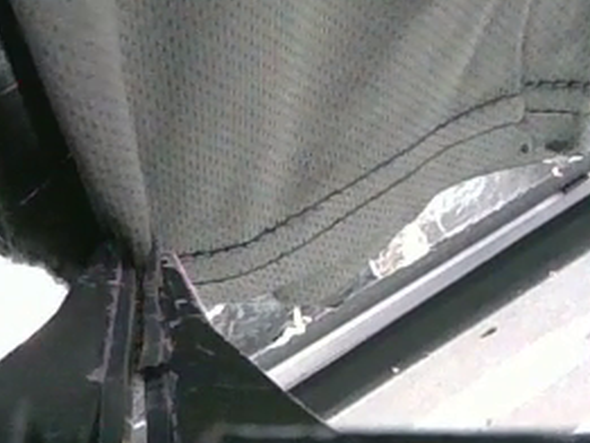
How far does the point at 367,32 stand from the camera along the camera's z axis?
157 mm

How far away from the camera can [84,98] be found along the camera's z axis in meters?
0.121

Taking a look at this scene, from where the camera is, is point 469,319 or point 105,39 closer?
point 105,39

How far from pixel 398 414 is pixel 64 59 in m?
0.174

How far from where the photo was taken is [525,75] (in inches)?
7.95

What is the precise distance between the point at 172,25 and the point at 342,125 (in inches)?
1.96

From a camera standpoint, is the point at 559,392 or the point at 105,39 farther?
the point at 559,392

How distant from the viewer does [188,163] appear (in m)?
0.145

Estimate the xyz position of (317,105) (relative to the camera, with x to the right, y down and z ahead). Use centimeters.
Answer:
(0.4, -2.1, 15.8)

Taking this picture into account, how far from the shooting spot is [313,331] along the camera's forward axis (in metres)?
0.212

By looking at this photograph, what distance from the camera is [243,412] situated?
83 millimetres

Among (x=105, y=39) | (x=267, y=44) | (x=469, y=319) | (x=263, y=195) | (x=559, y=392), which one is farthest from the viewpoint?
(x=559, y=392)

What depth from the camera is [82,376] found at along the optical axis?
8.9 cm

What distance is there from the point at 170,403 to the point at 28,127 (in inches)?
2.18

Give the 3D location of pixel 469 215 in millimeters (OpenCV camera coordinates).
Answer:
(43, -2, 231)

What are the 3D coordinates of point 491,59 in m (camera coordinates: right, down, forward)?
(0.040, -0.034, 0.190)

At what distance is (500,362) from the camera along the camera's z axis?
28.3 cm

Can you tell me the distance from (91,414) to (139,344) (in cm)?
2.5

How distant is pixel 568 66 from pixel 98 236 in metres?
0.119

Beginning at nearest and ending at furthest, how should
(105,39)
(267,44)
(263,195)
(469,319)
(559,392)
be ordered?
(105,39) → (267,44) → (263,195) → (469,319) → (559,392)

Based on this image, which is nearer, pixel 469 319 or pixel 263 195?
pixel 263 195

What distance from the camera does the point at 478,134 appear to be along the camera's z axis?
203mm

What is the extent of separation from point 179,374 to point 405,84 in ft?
0.320
